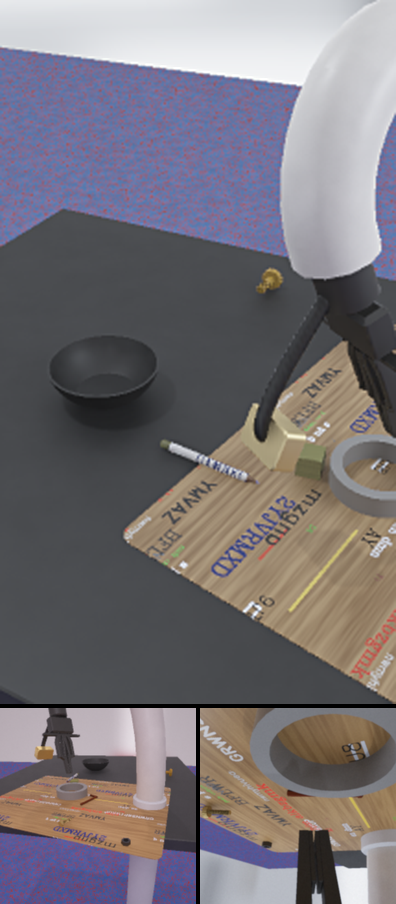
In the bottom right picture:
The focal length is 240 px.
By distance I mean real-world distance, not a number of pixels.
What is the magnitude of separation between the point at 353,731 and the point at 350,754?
2.5 centimetres

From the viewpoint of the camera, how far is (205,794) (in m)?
0.267

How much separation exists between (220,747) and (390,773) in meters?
0.126

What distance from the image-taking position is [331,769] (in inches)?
7.42

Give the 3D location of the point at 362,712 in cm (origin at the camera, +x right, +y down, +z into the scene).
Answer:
(2.9, -4.3, 11.0)

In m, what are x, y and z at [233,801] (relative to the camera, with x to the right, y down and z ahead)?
(-0.074, -0.005, 0.277)

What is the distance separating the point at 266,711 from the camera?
118 millimetres

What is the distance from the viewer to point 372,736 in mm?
157

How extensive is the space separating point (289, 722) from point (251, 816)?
208 mm

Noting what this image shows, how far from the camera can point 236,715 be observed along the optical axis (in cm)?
15.3

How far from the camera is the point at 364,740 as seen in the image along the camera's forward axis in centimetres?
16.2

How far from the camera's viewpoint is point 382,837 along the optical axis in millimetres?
308

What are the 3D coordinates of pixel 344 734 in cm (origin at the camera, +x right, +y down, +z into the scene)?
(3.1, -4.7, 15.9)

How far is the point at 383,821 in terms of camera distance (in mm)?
287

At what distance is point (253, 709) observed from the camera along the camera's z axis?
147 millimetres
